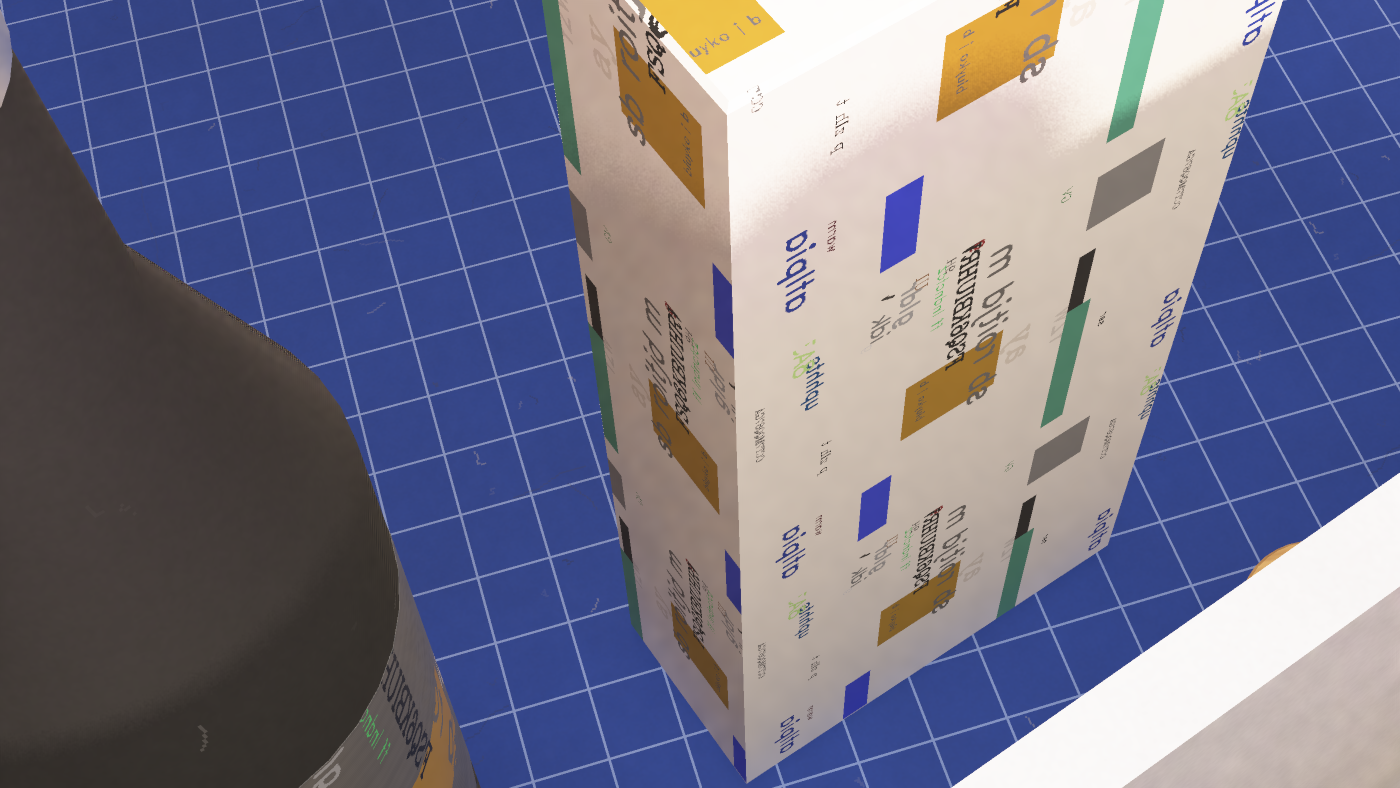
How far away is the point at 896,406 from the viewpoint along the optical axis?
0.868ft

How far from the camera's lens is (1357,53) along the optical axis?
1.411 ft

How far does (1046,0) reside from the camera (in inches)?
8.25

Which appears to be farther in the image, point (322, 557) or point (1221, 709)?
point (322, 557)

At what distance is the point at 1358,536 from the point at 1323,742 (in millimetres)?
48

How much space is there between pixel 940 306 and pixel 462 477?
0.508 ft

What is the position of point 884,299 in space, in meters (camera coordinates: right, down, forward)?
(0.022, -0.011, 0.239)

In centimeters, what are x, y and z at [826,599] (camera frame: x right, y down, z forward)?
(1.9, 3.2, 30.3)

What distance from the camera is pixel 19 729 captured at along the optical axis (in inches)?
7.90

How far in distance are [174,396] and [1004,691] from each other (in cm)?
20.3

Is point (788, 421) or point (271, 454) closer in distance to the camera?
point (271, 454)

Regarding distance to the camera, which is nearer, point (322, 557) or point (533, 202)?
point (322, 557)

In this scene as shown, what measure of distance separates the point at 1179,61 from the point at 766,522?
81 mm

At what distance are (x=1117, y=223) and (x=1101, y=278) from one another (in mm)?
13

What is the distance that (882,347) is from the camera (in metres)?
0.249

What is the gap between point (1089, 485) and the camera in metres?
0.337

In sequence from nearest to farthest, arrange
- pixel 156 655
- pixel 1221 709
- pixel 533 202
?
pixel 1221 709 < pixel 156 655 < pixel 533 202

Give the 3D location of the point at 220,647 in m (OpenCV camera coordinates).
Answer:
(-0.049, 0.026, 0.203)

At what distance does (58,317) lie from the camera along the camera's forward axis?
171 millimetres

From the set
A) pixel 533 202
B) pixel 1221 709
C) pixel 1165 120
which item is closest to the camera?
pixel 1221 709

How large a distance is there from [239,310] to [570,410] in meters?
0.073

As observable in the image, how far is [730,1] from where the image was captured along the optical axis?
0.197 meters

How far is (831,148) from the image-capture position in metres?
0.206
